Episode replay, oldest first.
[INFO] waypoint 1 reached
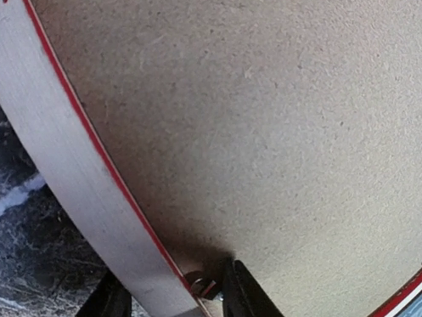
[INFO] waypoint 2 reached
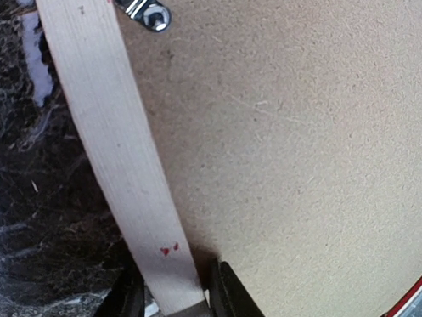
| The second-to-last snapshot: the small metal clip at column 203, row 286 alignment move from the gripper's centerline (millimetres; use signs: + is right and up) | [10, -7] |
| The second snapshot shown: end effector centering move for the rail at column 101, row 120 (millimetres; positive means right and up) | [-19, 59] |
